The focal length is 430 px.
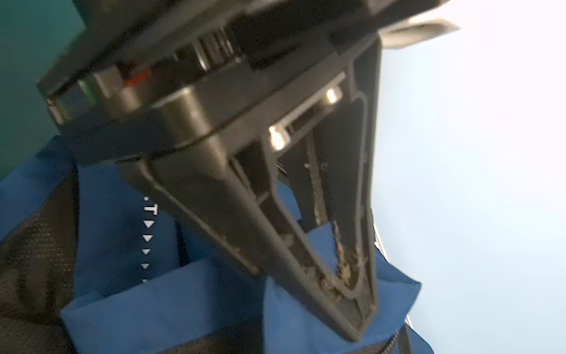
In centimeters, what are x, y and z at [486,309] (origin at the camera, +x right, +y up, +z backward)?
(25.8, -16.0, -58.5)

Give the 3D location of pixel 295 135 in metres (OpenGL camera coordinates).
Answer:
(0.002, 0.009, -0.097)

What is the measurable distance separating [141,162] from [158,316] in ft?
0.215

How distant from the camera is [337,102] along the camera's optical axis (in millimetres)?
104

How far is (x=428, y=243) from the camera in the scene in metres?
0.615

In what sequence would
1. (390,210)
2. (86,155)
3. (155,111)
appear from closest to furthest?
(155,111) < (86,155) < (390,210)

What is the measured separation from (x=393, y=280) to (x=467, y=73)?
517 mm

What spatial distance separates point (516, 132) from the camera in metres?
0.572

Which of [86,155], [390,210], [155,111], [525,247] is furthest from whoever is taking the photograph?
[390,210]

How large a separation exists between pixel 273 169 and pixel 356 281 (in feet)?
0.165

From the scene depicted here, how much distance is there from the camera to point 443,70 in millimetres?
608

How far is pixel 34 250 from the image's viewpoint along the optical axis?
228 mm

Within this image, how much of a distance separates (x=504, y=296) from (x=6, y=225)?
0.569m

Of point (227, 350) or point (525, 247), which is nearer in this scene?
point (227, 350)

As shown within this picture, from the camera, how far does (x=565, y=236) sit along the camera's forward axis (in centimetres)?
54.9

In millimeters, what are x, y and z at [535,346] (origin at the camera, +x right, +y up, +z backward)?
(304, -193, -561)

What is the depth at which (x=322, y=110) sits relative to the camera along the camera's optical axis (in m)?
0.101

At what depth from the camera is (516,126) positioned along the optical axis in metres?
0.572

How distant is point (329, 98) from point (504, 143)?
0.547 m

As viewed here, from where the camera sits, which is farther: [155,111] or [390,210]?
[390,210]

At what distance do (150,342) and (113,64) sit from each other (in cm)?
9.4

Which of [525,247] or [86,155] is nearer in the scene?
[86,155]

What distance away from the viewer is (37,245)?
0.229 meters
